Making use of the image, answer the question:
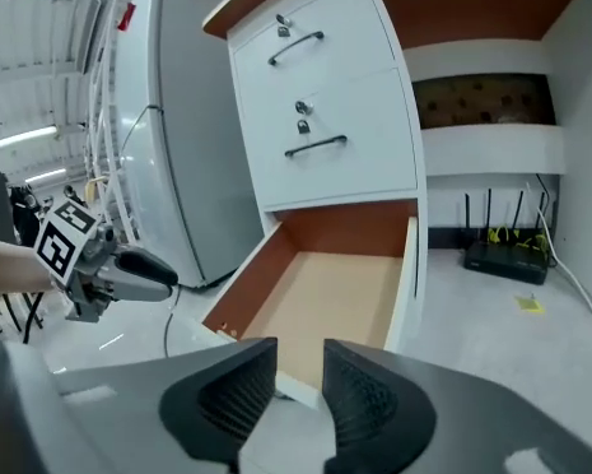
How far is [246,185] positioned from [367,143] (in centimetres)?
67.8

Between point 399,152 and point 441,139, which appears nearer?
point 399,152

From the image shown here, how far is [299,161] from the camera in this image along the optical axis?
1.069 feet

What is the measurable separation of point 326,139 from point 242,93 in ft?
0.768

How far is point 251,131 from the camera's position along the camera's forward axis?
36.5 cm

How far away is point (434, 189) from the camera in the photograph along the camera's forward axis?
0.589 metres

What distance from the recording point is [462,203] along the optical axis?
54.4 cm

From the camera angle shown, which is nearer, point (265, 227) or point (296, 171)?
point (296, 171)

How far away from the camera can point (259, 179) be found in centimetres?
39.1

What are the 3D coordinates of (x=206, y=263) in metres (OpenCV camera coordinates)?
(-0.329, 0.094, 0.668)

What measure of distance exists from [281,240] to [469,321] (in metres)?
0.441

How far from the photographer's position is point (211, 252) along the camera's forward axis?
0.689m

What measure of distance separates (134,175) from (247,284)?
2.462ft

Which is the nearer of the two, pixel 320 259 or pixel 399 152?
pixel 399 152

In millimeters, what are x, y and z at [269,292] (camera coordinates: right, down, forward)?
(-54, 112, 376)

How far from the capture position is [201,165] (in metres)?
0.649

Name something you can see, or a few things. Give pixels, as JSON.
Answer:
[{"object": "black router", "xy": [508, 258]}]

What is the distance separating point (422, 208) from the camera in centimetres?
24.1
